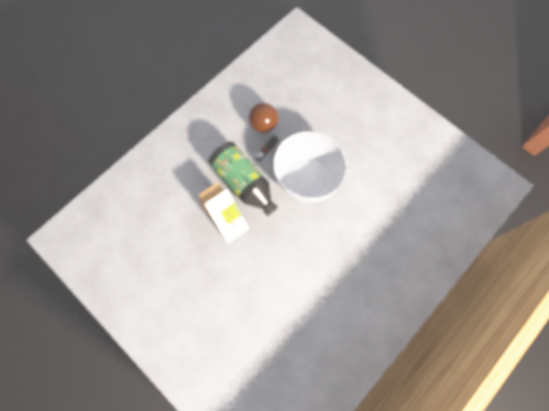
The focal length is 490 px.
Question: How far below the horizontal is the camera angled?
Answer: ~72°

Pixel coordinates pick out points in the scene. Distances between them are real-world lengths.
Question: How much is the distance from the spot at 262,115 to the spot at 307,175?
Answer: ~0.16 metres

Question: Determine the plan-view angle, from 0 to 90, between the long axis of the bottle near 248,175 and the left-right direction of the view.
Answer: ~50°

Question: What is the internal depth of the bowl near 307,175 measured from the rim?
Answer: ~0.07 metres

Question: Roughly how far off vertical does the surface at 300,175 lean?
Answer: ~90°

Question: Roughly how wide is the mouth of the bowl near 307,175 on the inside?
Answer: ~0.14 metres

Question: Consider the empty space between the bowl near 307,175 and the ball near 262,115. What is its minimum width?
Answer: ~0.05 metres

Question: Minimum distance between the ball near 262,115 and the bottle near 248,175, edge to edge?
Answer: ~0.06 metres

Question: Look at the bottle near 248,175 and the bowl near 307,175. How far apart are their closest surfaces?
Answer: ~0.02 metres

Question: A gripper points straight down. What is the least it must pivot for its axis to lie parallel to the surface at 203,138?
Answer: ~90°

